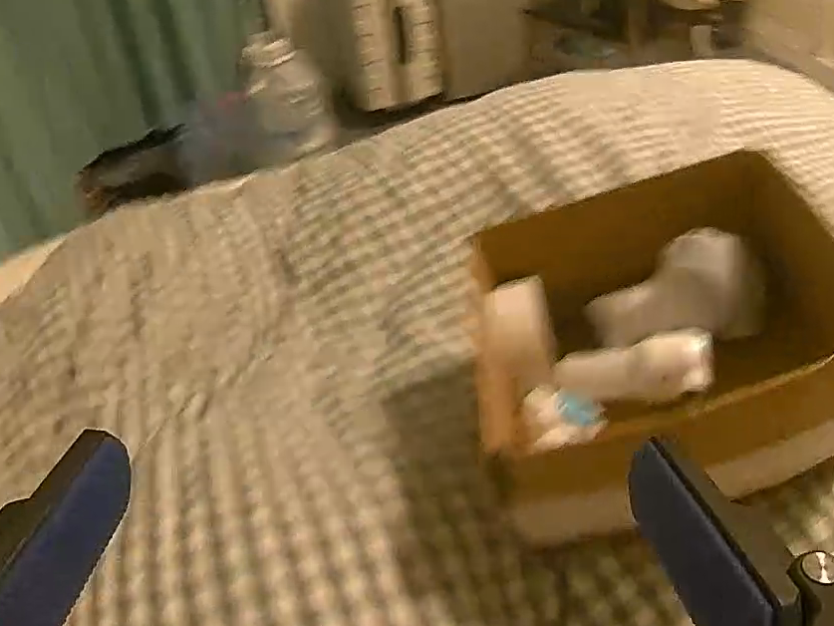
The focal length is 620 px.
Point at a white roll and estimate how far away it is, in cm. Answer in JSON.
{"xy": [520, 335], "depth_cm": 37.6}
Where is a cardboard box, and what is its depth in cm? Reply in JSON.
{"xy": [791, 393], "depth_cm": 23.3}
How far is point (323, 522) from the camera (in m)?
0.317
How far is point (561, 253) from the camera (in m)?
0.412
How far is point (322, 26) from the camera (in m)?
2.350
